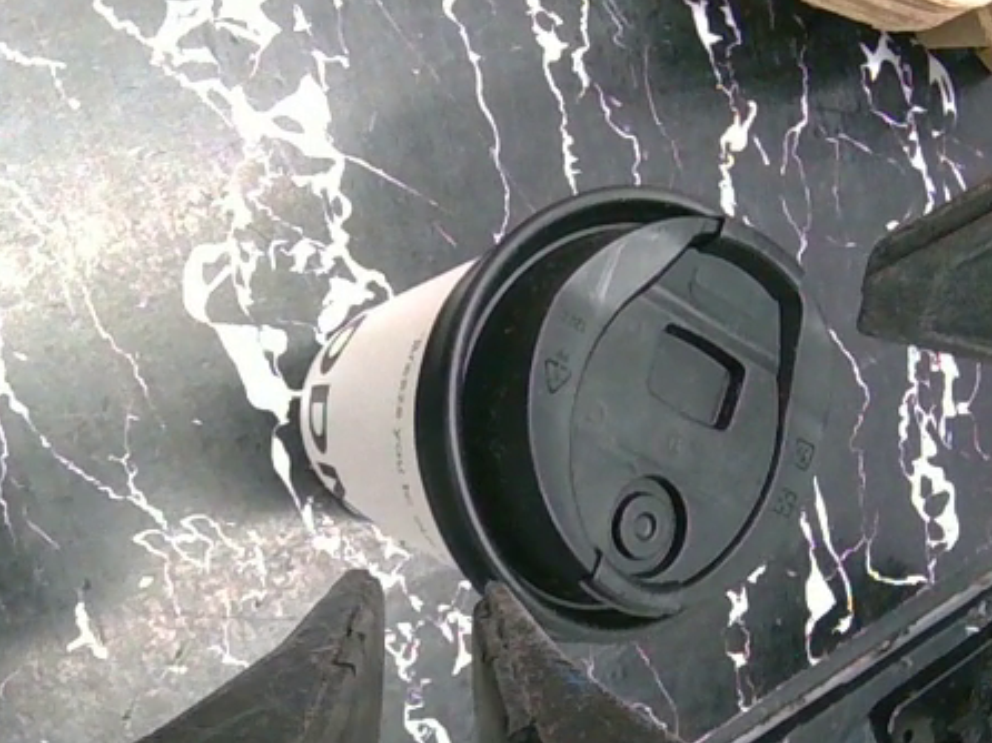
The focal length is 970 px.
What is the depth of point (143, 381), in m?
0.251
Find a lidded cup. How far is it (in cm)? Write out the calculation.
Position in the image: (626, 432)
Opposite edges: (468, 579), (677, 197)
Size in the image = sqrt((677 - 468)^2 + (579 - 197)^2) = 435 px
Real size: about 8.1 cm
Depth = focal length * real size / size in the image = 970 * 8.1 / 435 = 18.1 cm
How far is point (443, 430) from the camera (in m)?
0.165
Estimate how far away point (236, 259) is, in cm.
26.1
